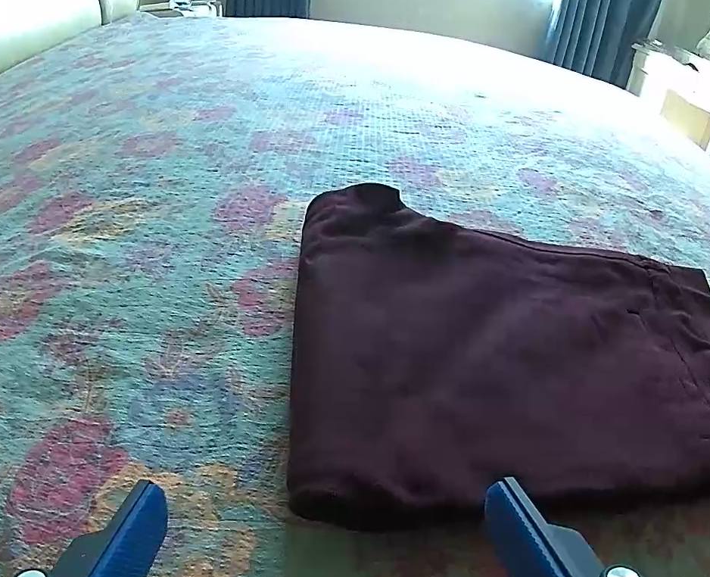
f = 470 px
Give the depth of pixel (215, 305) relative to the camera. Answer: about 28.7 centimetres
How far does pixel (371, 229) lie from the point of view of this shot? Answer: about 31.5 centimetres
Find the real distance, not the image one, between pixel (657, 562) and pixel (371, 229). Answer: about 27.7 centimetres
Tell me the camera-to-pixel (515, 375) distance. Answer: about 23.6 centimetres
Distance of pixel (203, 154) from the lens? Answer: about 47.0 centimetres
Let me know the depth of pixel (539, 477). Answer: about 18.2 centimetres
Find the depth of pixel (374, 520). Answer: about 17.4 centimetres
